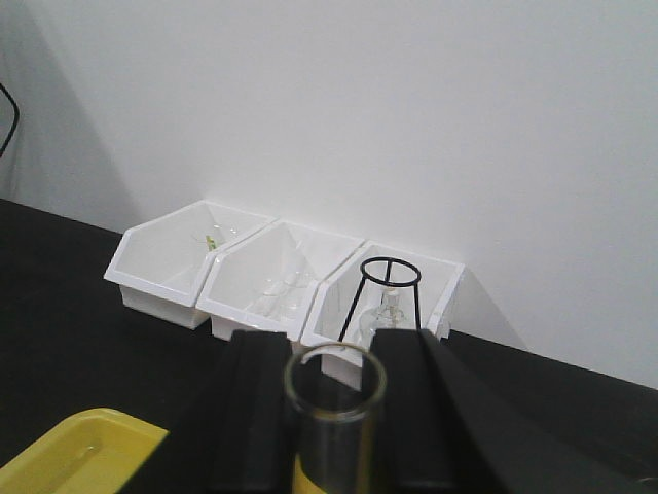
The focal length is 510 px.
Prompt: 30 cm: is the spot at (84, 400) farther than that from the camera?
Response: Yes

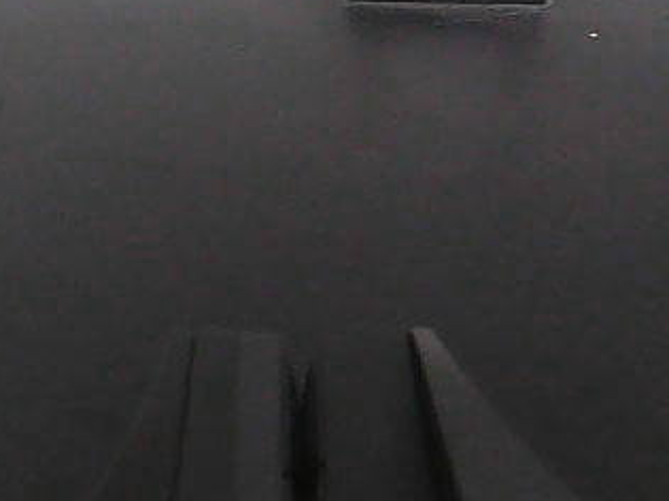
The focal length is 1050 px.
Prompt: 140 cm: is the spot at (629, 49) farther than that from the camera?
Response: No

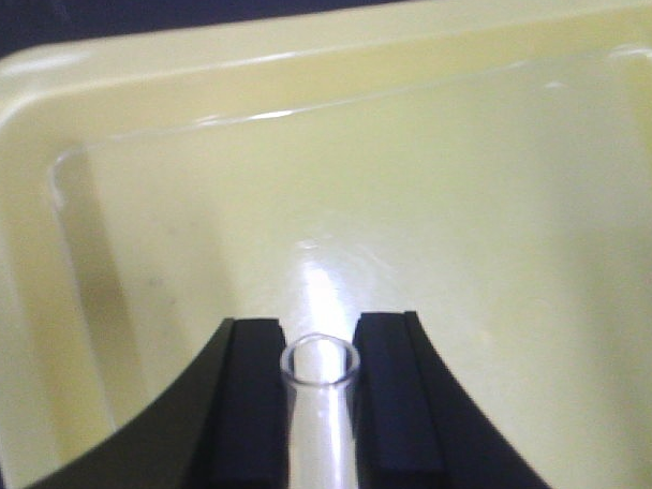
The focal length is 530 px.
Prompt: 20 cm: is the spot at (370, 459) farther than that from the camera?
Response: No

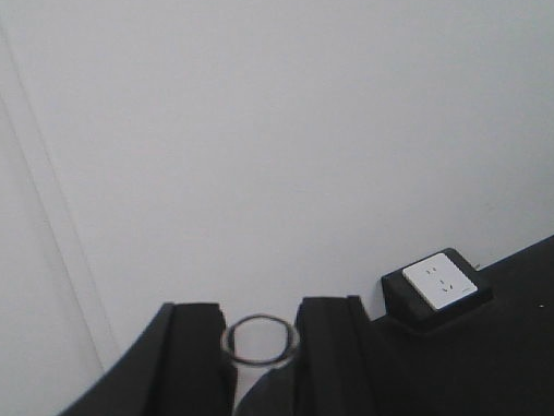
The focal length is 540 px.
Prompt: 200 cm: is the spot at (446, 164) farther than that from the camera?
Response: No

